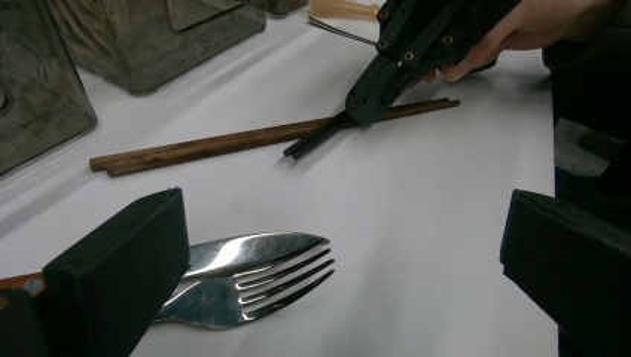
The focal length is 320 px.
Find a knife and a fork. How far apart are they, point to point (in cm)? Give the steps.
Knife: pixel (222, 256), depth ≈ 14.6 cm
Fork: pixel (209, 307), depth ≈ 13.1 cm
Offset in the image plane ≈ 1.7 cm
Depth offset = 14.6 - 13.1 = 1.5 cm
Straight-line distance = √(offset in the image plane² + depth offset²) = √(1.7² + 1.5²) = 2.3 cm
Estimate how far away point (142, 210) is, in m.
0.070
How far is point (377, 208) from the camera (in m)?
0.182
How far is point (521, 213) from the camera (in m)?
0.077
